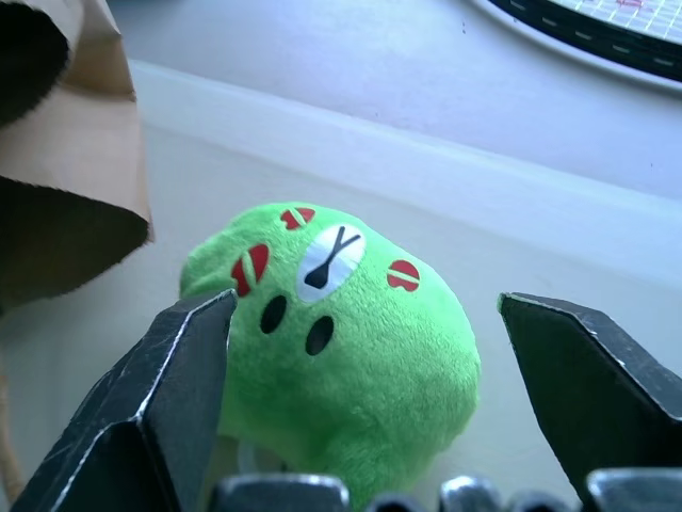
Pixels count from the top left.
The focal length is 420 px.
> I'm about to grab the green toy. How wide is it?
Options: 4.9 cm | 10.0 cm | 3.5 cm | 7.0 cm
10.0 cm
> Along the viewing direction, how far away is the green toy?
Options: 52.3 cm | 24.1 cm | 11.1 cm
11.1 cm
